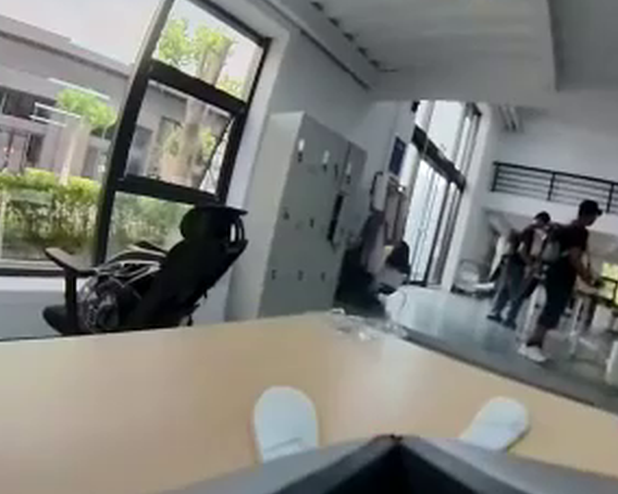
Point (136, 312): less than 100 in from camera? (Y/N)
Y
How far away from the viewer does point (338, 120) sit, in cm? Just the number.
313.9
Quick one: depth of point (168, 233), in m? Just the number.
2.499
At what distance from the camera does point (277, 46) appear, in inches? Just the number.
101.1
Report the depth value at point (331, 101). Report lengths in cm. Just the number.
302.7
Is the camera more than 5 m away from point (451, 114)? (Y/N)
N
